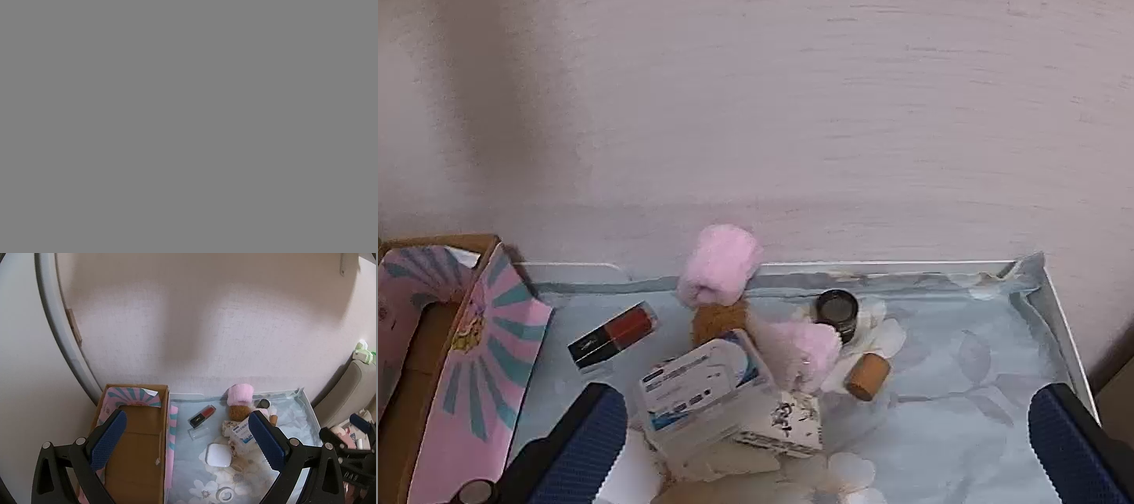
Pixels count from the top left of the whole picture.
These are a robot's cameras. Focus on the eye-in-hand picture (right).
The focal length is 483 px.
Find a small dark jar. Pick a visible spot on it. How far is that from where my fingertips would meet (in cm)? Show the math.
Where the fingertips would meet: at (828, 381), depth: about 12.9 cm
Small dark jar: at (836, 309), depth: about 40.1 cm
Ahead = object depth - fingertip depth = 40.1 - 12.9 = 27.2 cm
Right of the fingertips: about 1.0 cm
Down from the fingertips: about 1.5 cm
Distance = sqrt(ahead^2 + right^2 + down^2) = sqrt(27.2^2 + 1.0^2 + 1.5^2) = 27.3 cm
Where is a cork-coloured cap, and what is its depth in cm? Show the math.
Position in the image: (863, 376)
Opposite edges: (854, 397), (880, 357)
Size in pixels = sqrt((880 - 854)^2 + (397 - 357)^2) = 48 px
Actual size: about 3.8 cm
Distance from the camera = focal length * actual size / size in pixels = 483 * 3.8 / 48 = 38.2 cm
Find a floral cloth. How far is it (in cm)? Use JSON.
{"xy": [942, 501], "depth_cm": 31.0}
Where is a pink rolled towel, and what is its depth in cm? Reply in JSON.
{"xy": [720, 266], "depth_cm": 34.2}
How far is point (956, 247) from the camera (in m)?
0.410
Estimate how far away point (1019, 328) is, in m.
0.406
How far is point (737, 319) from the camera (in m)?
0.363
